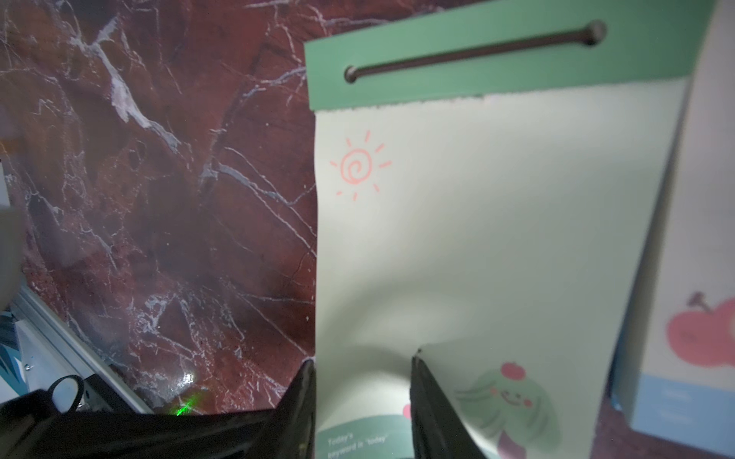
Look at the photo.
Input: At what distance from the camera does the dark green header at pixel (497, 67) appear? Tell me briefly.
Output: Looks like 6.6cm.
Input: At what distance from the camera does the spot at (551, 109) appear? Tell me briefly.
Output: Looks like 6.5cm.
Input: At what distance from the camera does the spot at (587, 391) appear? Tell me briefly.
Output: Looks like 7.3cm.
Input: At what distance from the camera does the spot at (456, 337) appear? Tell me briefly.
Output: Looks like 8.7cm.
